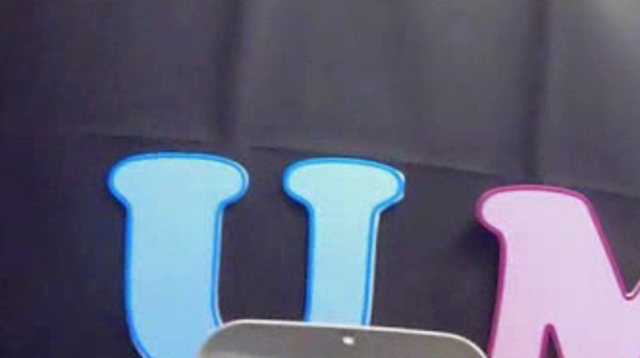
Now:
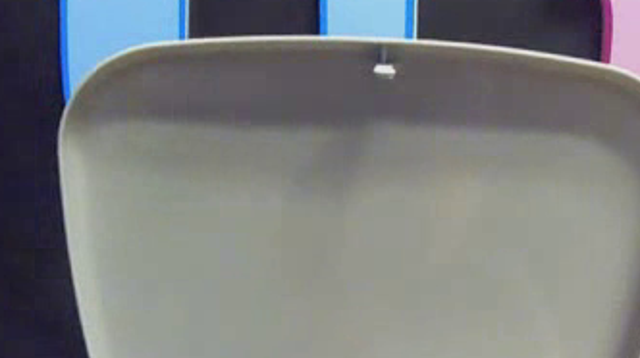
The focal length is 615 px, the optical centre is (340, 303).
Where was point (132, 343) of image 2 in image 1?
out of view
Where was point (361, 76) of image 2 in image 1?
[335, 344]
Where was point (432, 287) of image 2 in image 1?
out of view
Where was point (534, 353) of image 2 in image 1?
out of view
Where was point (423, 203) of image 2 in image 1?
out of view
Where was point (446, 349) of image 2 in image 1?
out of view
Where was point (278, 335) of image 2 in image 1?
out of view
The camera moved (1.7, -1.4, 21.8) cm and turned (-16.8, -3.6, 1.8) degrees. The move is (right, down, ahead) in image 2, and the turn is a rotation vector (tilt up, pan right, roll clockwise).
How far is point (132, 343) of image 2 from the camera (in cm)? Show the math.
Same point in image 1: out of view, so can't triangulate
Depth ≈ 20.3 cm
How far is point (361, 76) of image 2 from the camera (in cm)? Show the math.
Same point in image 1: (335, 344)
Lens distortion: too large to triangulate
Depth ≈ 15.8 cm
